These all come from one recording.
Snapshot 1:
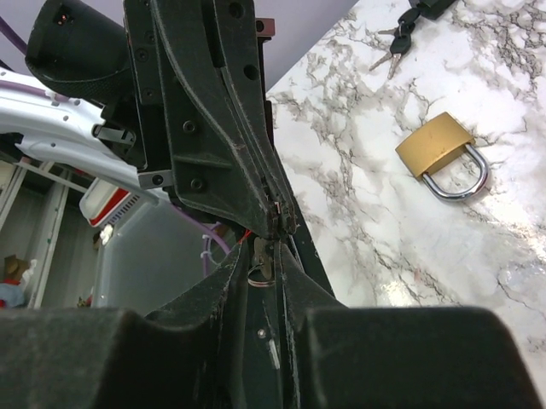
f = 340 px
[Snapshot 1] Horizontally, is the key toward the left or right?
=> right
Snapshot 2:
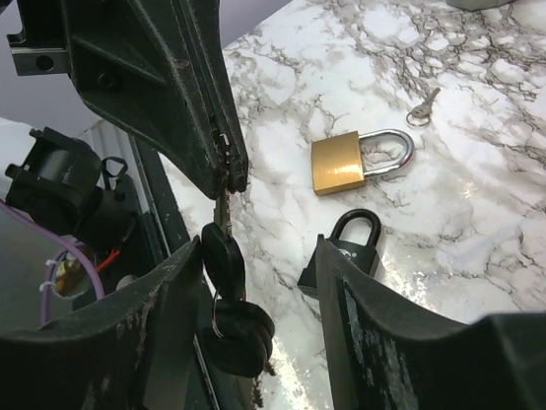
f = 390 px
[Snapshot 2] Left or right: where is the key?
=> right
